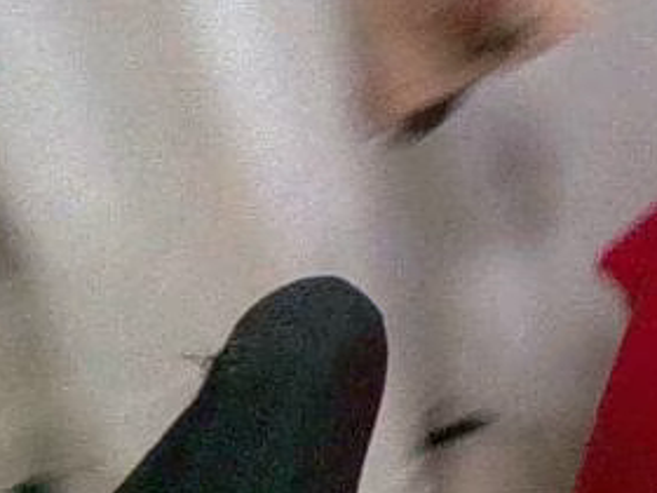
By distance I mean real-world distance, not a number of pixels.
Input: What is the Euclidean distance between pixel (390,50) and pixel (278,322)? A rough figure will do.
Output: Best guess: 271 millimetres.
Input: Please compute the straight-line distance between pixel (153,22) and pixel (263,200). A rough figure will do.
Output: roughly 85 millimetres
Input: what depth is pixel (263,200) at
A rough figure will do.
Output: That's 409 millimetres.
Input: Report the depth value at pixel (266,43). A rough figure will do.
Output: 350 millimetres.
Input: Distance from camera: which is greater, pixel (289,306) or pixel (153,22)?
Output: Pixel (153,22), I'd say.
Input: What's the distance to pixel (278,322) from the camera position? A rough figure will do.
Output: Roughly 90 millimetres from the viewpoint.
